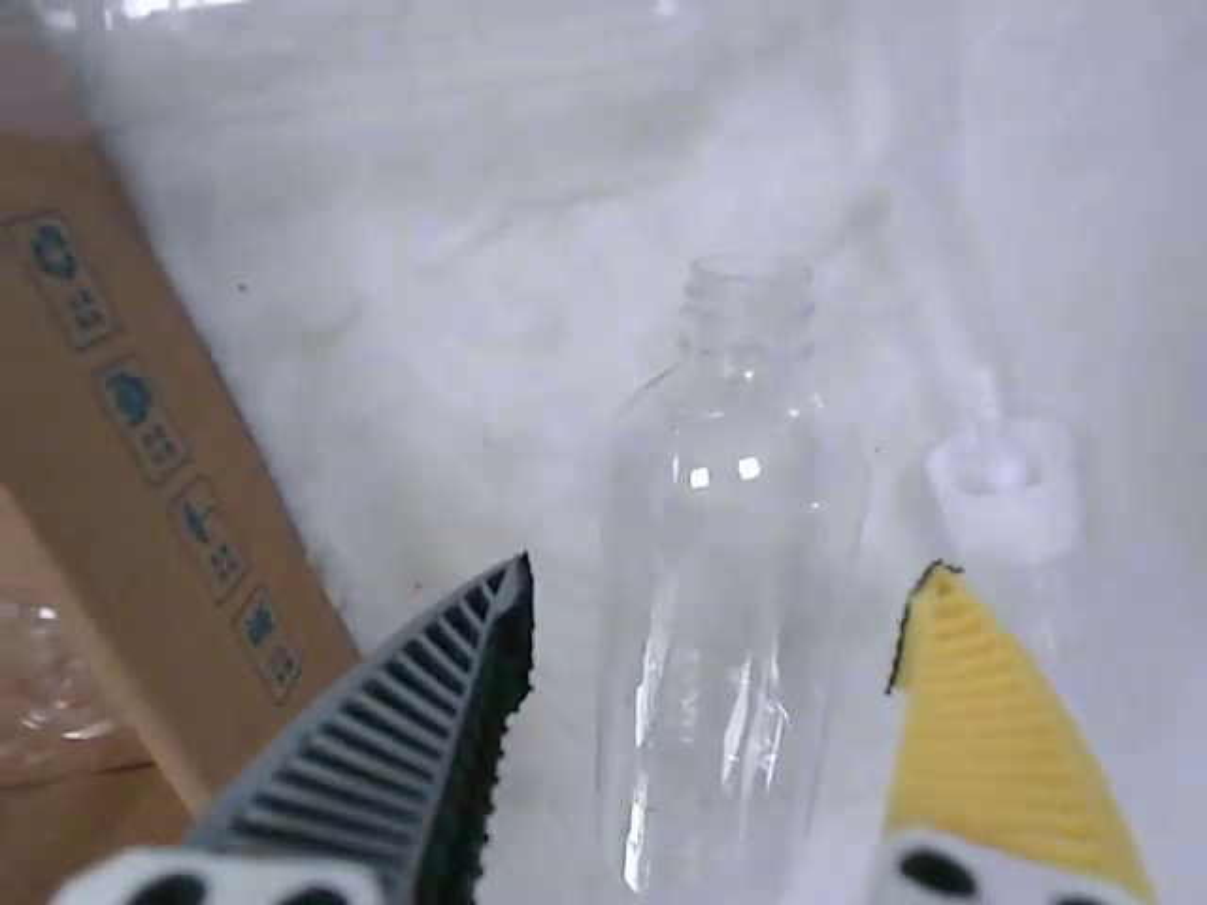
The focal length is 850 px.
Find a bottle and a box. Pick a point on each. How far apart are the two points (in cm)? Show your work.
Bottle: at (736, 494), depth ≈ 16.5 cm
Box: at (140, 551), depth ≈ 12.3 cm
Gap in the image plane ≈ 9.3 cm
Depth gap = 16.5 − 12.3 = 4.2 cm
Total distance = √(gap in the image plane² + depth gap²) = √(9.3² + 4.2²) = 10.2 cm
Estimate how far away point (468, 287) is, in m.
0.153
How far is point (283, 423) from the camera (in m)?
0.167
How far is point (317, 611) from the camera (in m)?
0.172
